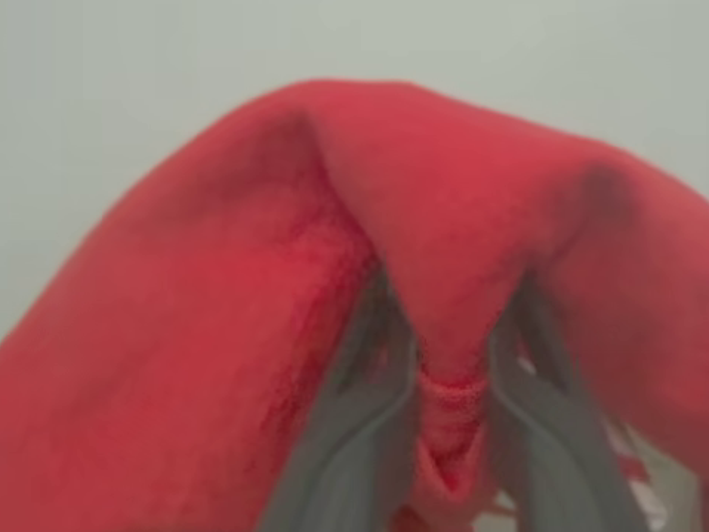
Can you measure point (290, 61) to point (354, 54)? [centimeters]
5 cm

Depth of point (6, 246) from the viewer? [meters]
0.51 m

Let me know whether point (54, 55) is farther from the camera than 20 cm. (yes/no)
yes

